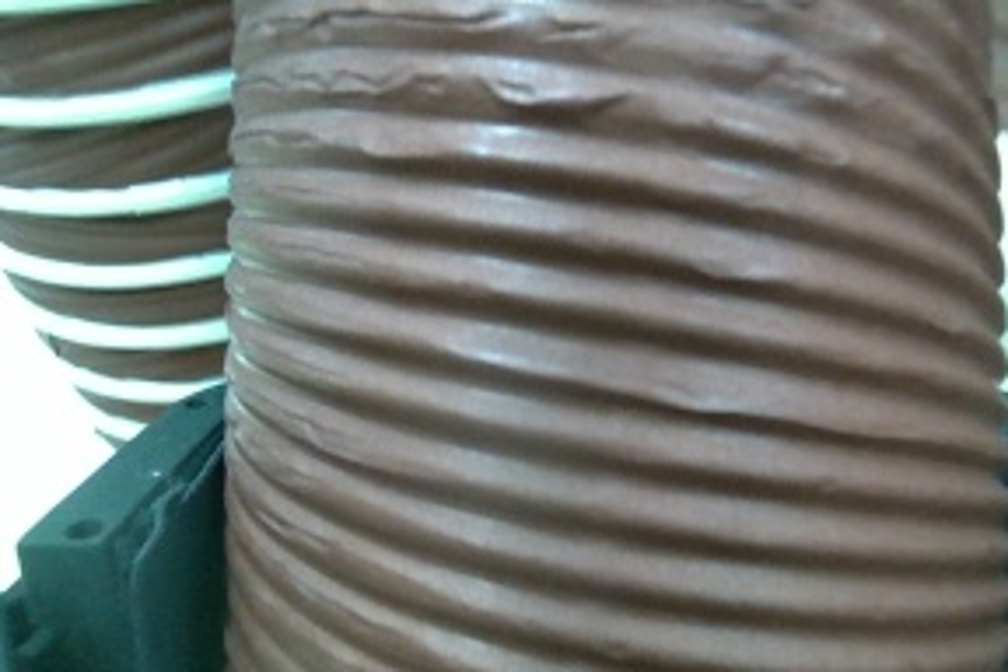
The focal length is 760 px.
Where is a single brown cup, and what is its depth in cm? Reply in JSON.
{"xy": [614, 379], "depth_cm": 5.2}
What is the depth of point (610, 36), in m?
0.05
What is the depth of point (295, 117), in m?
0.06
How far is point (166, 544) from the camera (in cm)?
6.7
